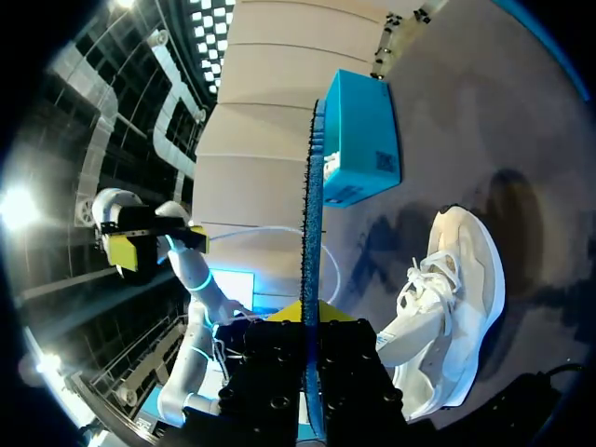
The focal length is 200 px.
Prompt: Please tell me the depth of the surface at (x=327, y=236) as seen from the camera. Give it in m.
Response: 0.921 m or so.

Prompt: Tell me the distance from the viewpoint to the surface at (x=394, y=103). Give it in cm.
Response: Depth: 37.8 cm.

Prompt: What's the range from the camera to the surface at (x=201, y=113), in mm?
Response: 4230 mm.

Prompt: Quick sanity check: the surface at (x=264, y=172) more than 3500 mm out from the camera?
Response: No

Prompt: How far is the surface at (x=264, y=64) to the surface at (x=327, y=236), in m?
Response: I'd say 2.017 m.

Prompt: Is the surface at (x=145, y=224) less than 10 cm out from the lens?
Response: No

